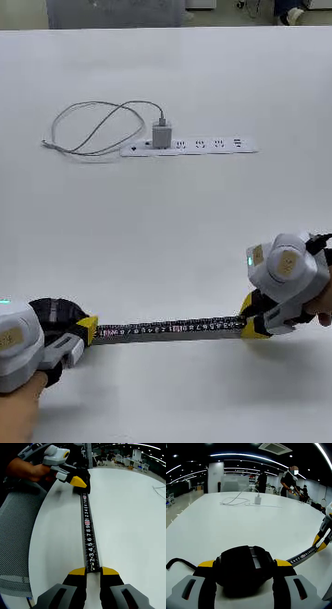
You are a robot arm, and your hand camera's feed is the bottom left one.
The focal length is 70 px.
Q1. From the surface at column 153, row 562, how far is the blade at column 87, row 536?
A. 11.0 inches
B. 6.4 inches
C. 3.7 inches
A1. B.

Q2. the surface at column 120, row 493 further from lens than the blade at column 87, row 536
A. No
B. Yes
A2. B.

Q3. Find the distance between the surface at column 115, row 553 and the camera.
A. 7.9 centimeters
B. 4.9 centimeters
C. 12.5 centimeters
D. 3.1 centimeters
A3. C.

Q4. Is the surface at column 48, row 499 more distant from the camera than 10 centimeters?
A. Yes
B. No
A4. A.

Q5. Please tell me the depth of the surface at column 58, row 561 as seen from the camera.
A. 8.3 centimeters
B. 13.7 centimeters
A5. B.

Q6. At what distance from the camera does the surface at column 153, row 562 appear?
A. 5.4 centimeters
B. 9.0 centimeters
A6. B.

